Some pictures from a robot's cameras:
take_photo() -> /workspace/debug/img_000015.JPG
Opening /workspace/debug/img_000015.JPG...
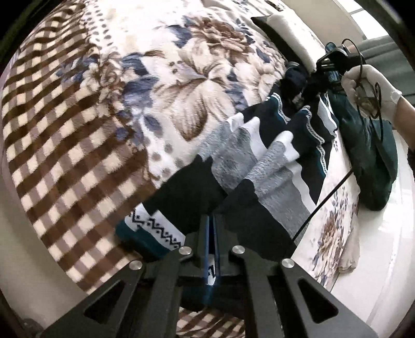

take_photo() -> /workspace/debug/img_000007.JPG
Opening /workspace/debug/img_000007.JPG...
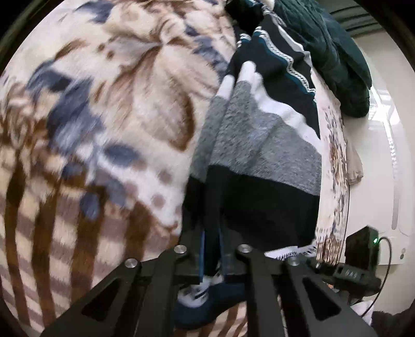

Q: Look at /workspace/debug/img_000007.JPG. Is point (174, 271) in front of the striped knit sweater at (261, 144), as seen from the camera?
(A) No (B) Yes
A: B
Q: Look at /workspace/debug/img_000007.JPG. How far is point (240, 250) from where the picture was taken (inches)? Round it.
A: 3 inches
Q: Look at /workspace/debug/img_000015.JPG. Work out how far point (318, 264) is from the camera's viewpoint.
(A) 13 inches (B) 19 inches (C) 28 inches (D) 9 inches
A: A
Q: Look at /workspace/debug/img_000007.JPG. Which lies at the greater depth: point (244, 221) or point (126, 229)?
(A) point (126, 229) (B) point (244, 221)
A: B
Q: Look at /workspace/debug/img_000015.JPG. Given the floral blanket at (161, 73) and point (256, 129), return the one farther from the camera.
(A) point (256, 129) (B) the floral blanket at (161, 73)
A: A
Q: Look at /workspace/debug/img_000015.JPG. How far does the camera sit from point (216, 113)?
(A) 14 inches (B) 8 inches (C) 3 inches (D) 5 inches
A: B
